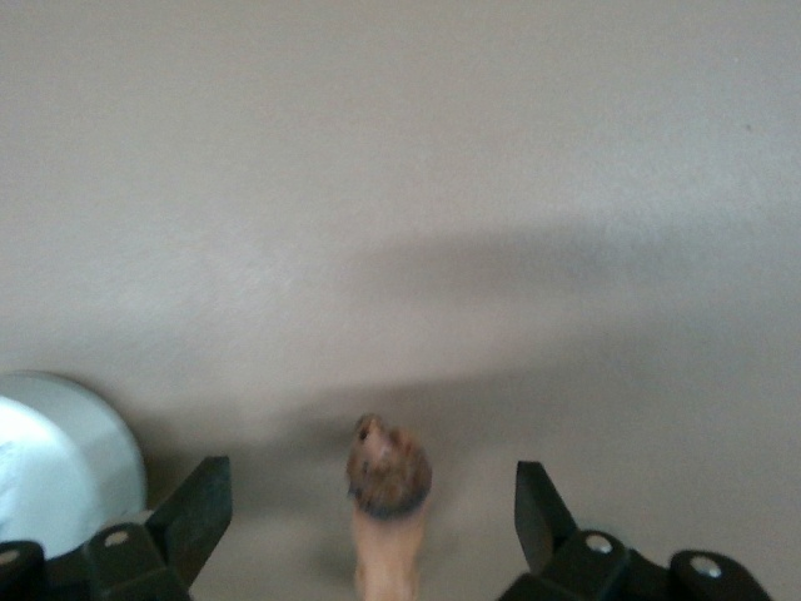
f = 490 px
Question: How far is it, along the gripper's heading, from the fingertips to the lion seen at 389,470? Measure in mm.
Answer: around 18 millimeters

